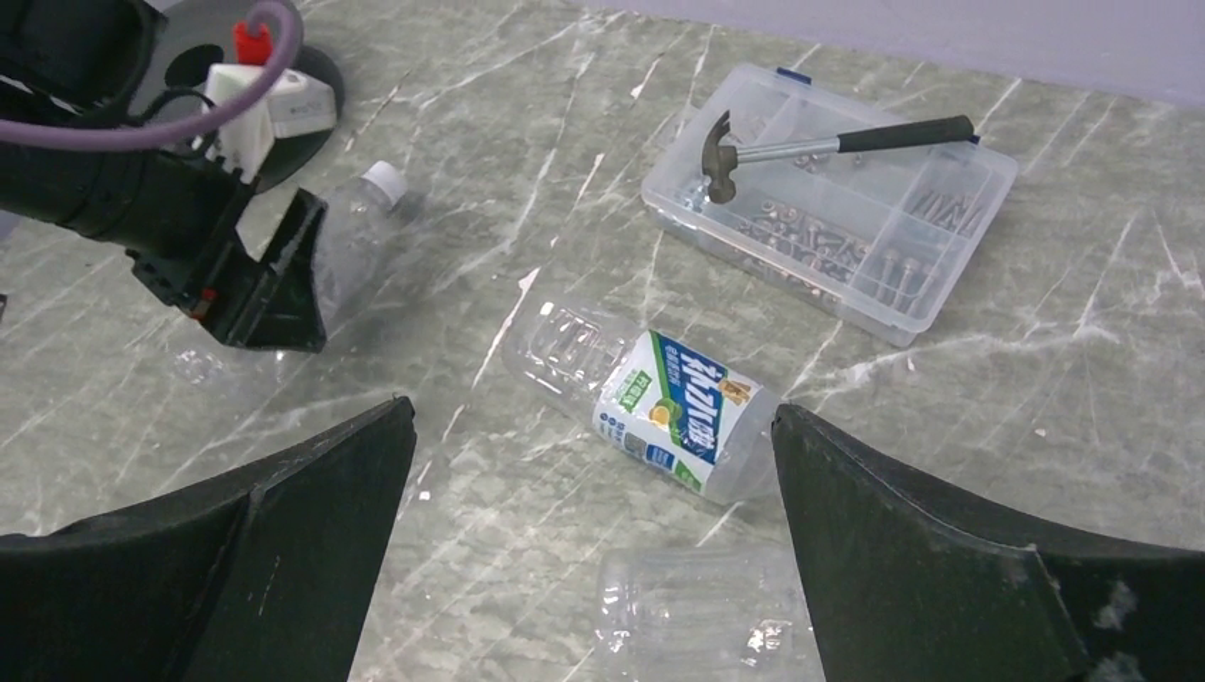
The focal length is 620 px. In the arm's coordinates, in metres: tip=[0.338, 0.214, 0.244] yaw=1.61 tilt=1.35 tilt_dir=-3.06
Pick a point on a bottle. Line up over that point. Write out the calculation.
Bottle: at (679, 411)
Spot straight below the gripper: (679, 555)
Offset right in the image ≈ 0.009 m
Offset up in the image ≈ 0.063 m
Image right, in the arm's axes = (cos(yaw), sin(yaw)) = (cos(1.61), sin(1.61)) = (-0.039, 0.999)
Image up, in the arm's axes = (-sin(yaw), cos(yaw)) = (-0.999, -0.039)
Move = offset right * image right + offset up * image up = 0.009 * (-0.039, 0.999) + 0.063 * (-0.999, -0.039) = (-0.063, 0.007) m
Goal = tip + move = (0.338, 0.214) + (-0.063, 0.007) = (0.275, 0.221) m
Distance to move = sqrt((-0.063)^2 + 0.007^2) = 0.063 m
Lined up to begin with (within 0.02 m)? 0.063 >= 0.02, so no
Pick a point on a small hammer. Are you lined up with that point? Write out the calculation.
Small hammer: at (935, 131)
Spot straight below the gripper: (679, 555)
Offset right in the image ≈ 0.178 m
Offset up in the image ≈ 0.240 m
Image right, in the arm's axes = (cos(yaw), sin(yaw)) = (cos(1.61), sin(1.61)) = (-0.039, 0.999)
Image up, in the arm's axes = (-sin(yaw), cos(yaw)) = (-0.999, -0.039)
Move = offset right * image right + offset up * image up = 0.178 * (-0.039, 0.999) + 0.240 * (-0.999, -0.039) = (-0.247, 0.168) m
Goal = tip + move = (0.338, 0.214) + (-0.247, 0.168) = (0.091, 0.382) m
Distance to move = sqrt((-0.247)^2 + 0.168^2) = 0.299 m
Lined up (within 0.02 m)? 0.299 >= 0.02, so no
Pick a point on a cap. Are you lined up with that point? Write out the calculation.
Cap: at (382, 174)
Spot straight below the gripper: (679, 555)
Offset right in the image ≈ -0.228 m
Offset up in the image ≈ 0.302 m
Image right, in the arm's axes = (cos(yaw), sin(yaw)) = (cos(1.61), sin(1.61)) = (-0.039, 0.999)
Image up, in the arm's axes = (-sin(yaw), cos(yaw)) = (-0.999, -0.039)
Move = offset right * image right + offset up * image up = -0.228 * (-0.039, 0.999) + 0.302 * (-0.999, -0.039) = (-0.293, -0.240) m
Goal = tip + move = (0.338, 0.214) + (-0.293, -0.240) = (0.045, -0.026) m
Distance to move = sqrt((-0.293)^2 + (-0.240)^2) = 0.379 m
Lined up (within 0.02 m)? 0.379 >= 0.02, so no
